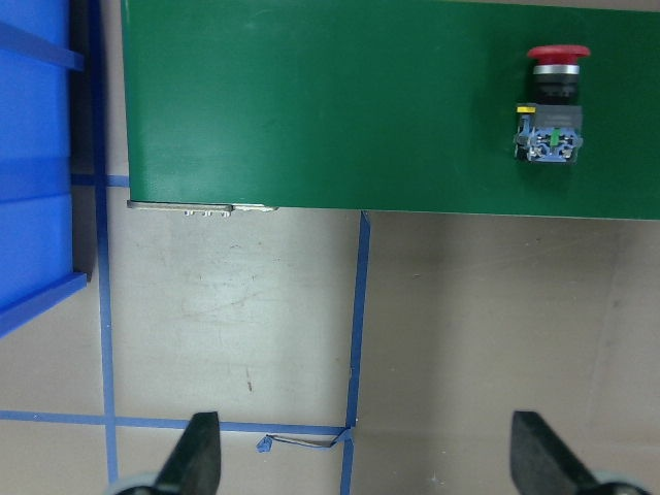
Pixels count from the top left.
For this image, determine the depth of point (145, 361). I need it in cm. 46.4 cm.
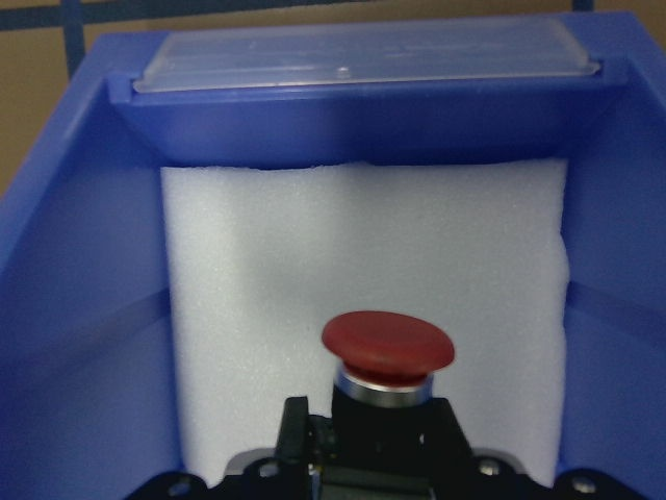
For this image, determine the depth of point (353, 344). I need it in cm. 14.4 cm.
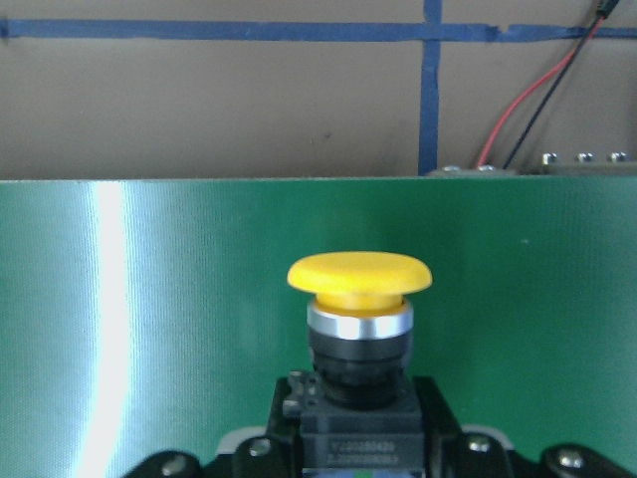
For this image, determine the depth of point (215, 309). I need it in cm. 18.9 cm.
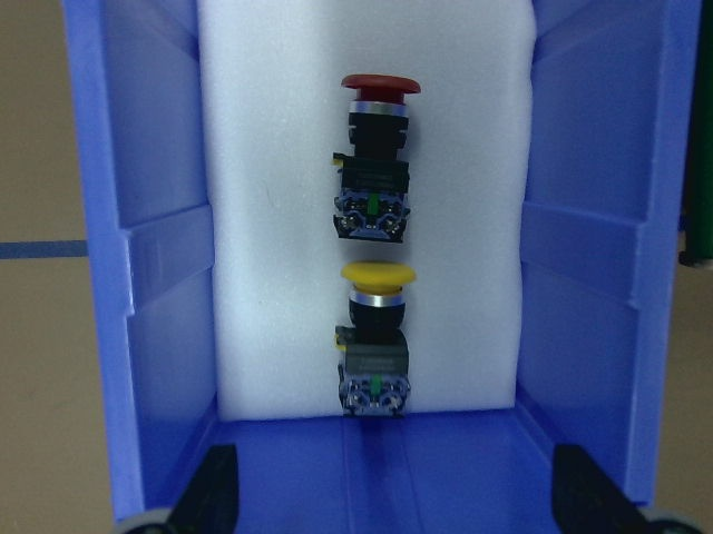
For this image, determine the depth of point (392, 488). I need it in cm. 23.7 cm.
